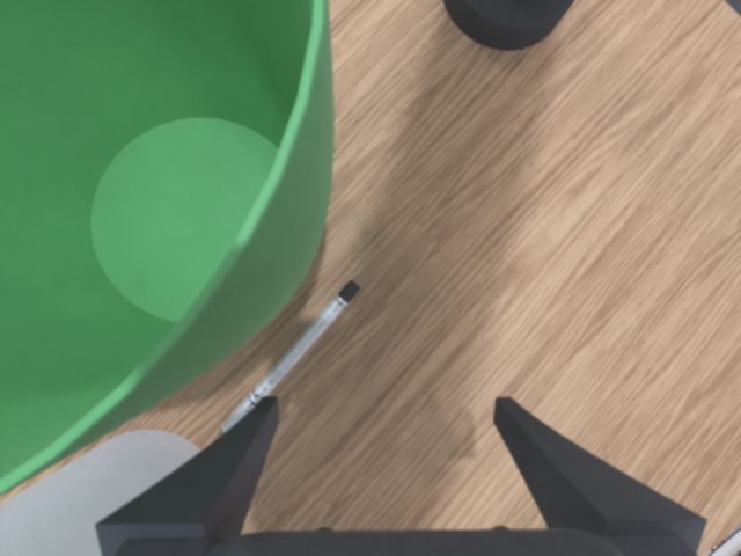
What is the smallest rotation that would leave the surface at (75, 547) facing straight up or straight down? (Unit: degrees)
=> 90
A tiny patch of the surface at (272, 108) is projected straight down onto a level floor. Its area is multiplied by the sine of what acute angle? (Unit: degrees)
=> 14
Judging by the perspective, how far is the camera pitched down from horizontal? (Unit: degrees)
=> 84
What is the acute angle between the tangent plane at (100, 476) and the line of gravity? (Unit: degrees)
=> 0
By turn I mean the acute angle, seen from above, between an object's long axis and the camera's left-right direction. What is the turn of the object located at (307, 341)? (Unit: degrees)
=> 49
